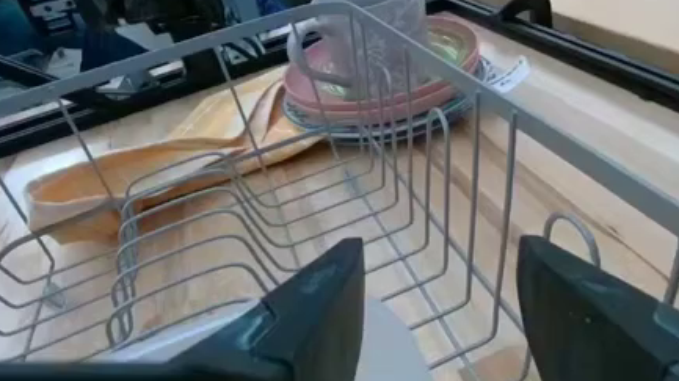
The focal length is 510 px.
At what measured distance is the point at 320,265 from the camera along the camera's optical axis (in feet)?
0.29

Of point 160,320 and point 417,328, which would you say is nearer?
point 417,328

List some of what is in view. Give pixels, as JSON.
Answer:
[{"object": "grey mug", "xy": [361, 32]}]

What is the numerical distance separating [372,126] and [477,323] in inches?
8.50

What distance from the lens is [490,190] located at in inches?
14.85

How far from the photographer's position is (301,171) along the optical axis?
47.9 centimetres

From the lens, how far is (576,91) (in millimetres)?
466

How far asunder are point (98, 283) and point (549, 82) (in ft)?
1.48

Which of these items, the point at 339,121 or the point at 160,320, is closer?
the point at 160,320

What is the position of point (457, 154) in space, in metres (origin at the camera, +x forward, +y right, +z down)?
(0.430, 0.103, -0.031)

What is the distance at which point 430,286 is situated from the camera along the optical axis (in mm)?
318

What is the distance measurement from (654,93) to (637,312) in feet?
1.44

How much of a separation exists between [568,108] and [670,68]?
164 mm

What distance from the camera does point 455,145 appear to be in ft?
1.45

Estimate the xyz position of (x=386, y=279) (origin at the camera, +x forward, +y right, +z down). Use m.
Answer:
(0.332, 0.032, 0.059)

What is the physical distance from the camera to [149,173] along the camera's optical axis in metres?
0.46

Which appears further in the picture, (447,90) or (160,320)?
(447,90)

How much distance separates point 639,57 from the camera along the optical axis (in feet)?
1.77
